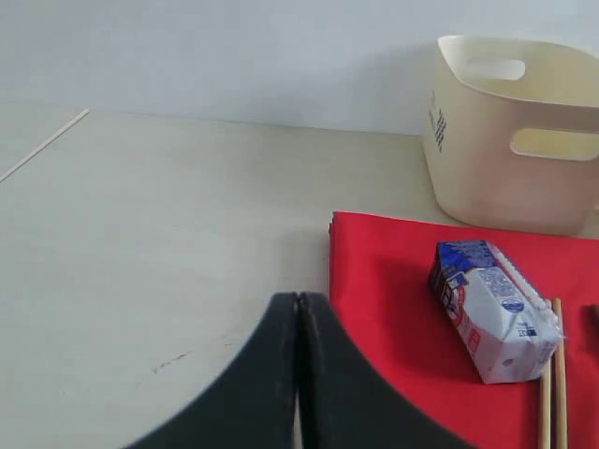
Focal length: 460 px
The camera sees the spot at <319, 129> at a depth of 68.5 centimeters.
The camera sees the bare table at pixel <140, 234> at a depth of 45.2 centimeters.
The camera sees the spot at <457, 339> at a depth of 34.9 centimeters.
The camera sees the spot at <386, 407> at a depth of 6.9 centimeters.
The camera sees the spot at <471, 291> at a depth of 33.4 centimeters.
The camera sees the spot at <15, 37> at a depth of 64.8 centimeters.
